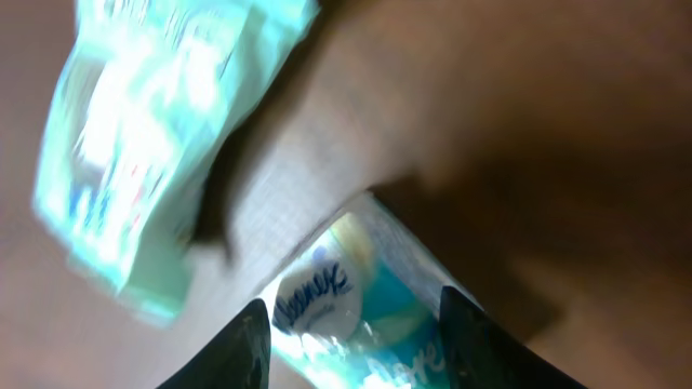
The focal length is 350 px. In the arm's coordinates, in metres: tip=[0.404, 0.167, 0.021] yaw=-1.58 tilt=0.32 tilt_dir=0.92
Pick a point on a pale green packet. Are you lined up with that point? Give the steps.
Pale green packet: pixel (174, 64)
Going straight down, the gripper lands at: (342, 321)
Offset right in the image ≈ -0.045 m
Offset up in the image ≈ 0.067 m
Image right, in the arm's axes = (cos(yaw), sin(yaw)) = (cos(-1.58), sin(-1.58)) = (-0.009, -1.000)
Image up, in the arm's axes = (-sin(yaw), cos(yaw)) = (1.000, -0.009)
Move = offset right * image right + offset up * image up = -0.045 * (-0.009, -1.000) + 0.067 * (1.000, -0.009) = (0.067, 0.044) m
New position = tip + move = (0.404, 0.167) + (0.067, 0.044) = (0.471, 0.211) m
Distance to move = sqrt(0.067^2 + 0.044^2) = 0.080 m
Lined up (within 0.02 m)? 0.080 >= 0.02, so no
